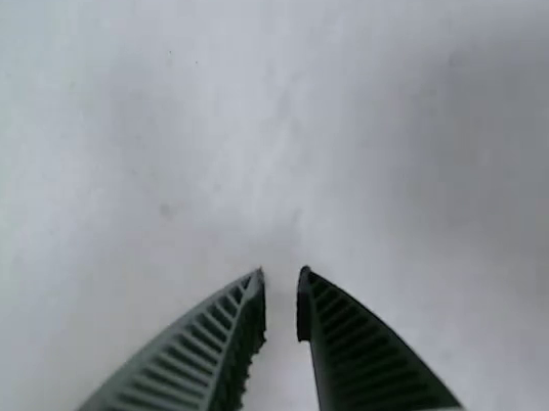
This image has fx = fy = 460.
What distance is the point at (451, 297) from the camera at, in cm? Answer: 14.5 centimeters.
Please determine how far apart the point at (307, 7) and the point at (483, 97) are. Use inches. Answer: 3.0 inches.
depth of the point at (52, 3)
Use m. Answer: 0.216 meters.
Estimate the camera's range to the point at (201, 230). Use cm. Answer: 17.2 centimeters.
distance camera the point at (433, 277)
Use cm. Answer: 14.7 centimeters.
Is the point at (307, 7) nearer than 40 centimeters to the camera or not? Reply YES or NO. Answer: YES.
